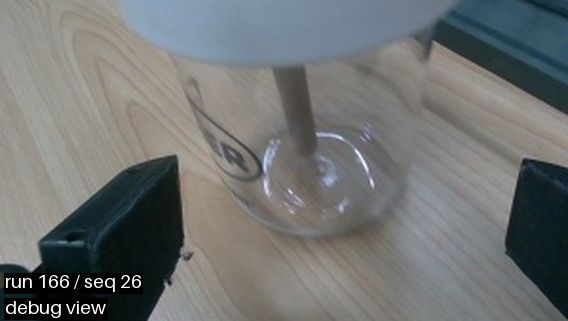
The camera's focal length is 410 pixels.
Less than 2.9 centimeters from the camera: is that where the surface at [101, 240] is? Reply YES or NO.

NO

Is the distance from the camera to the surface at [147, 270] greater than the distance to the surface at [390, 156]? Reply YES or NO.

NO

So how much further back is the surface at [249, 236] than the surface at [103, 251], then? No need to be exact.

approximately 9 centimeters

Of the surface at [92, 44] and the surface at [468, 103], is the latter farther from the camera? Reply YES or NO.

NO

